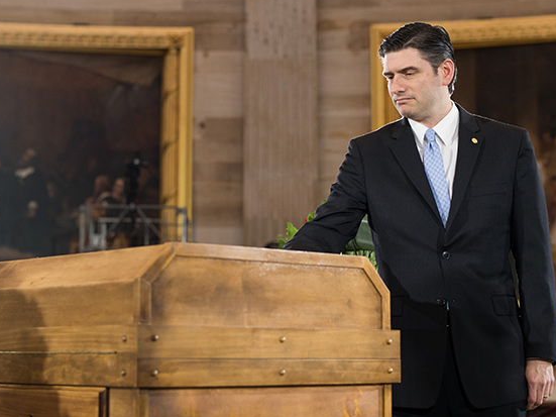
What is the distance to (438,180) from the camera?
5.49m

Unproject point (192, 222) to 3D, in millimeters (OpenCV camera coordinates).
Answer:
(-960, 158, 18555)

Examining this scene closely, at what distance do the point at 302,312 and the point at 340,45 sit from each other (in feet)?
49.3

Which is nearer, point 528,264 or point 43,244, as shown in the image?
point 528,264

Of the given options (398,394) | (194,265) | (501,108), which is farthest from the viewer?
(501,108)

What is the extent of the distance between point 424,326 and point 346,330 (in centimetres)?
106

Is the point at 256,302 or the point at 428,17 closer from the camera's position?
the point at 256,302

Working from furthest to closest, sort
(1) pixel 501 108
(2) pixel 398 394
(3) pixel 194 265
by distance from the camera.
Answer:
(1) pixel 501 108
(2) pixel 398 394
(3) pixel 194 265

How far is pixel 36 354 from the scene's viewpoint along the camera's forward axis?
3.80 m

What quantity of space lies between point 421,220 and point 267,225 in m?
12.8

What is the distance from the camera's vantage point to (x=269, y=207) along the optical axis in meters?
18.2

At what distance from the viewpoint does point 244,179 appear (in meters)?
18.5

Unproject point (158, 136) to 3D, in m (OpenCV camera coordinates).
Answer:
(-1.36, -0.82, 18.93)

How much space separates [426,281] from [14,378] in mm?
1713

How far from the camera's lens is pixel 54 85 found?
18823mm

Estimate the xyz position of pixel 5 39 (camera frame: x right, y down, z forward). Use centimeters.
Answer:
(-302, -187, 1838)

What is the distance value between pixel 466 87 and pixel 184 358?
49.5 ft

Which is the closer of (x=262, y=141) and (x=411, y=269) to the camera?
(x=411, y=269)

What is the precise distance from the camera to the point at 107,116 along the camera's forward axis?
18890mm

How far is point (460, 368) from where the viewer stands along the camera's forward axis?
5110mm

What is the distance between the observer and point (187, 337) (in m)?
3.54

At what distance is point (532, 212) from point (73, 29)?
44.7ft

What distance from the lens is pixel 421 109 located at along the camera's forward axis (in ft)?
18.3
